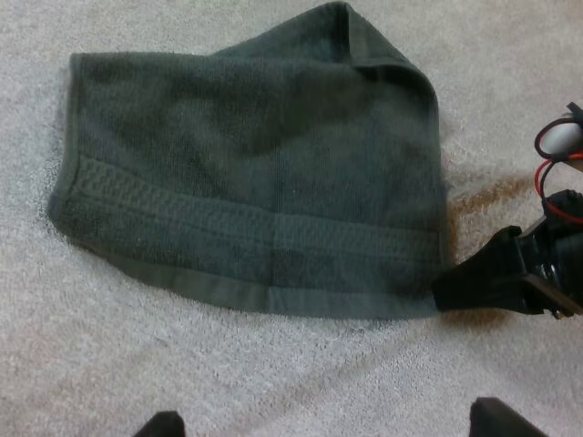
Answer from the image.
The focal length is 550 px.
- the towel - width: 0.264 m
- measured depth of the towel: 0.372 m
